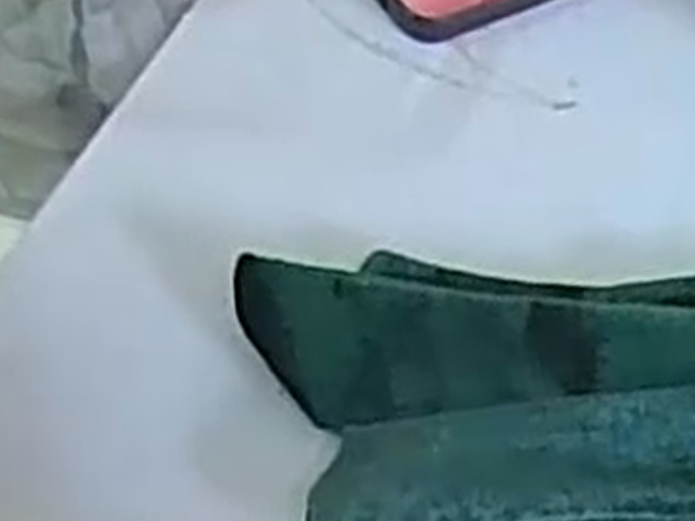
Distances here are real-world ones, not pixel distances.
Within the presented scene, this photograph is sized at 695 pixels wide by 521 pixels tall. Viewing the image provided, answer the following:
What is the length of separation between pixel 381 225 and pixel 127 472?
105mm

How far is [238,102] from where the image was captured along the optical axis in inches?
18.55

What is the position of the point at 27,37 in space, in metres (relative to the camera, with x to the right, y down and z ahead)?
(-0.101, -0.071, 0.494)

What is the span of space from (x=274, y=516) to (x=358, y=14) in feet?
0.587

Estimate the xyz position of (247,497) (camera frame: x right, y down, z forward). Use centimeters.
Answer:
(-2.6, 6.2, 39.9)

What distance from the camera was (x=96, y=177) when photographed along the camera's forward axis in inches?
17.79

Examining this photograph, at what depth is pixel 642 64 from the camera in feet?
1.578

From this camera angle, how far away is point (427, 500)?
0.361 m

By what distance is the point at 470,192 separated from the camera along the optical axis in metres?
0.454

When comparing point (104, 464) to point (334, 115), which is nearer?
point (104, 464)

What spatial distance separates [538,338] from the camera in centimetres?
39.5

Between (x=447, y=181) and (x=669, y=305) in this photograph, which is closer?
(x=669, y=305)

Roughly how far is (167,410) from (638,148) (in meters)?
0.166

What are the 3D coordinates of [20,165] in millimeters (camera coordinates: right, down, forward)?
(-108, -31, 517)

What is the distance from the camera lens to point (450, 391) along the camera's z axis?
39.3 centimetres

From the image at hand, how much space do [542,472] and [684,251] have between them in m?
0.095

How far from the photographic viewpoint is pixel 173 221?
44.2 centimetres

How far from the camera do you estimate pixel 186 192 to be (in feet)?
1.471

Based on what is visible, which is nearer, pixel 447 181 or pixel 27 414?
pixel 27 414

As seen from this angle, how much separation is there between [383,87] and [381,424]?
0.136 meters

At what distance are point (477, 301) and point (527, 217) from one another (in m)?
0.055
